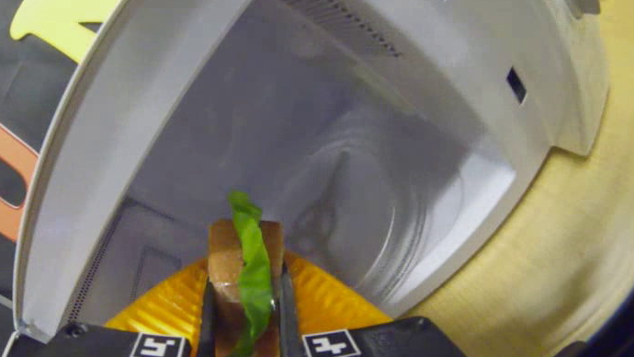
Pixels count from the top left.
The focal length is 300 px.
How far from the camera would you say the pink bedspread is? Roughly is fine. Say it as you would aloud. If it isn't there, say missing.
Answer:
missing
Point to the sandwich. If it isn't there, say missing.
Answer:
[243, 280]
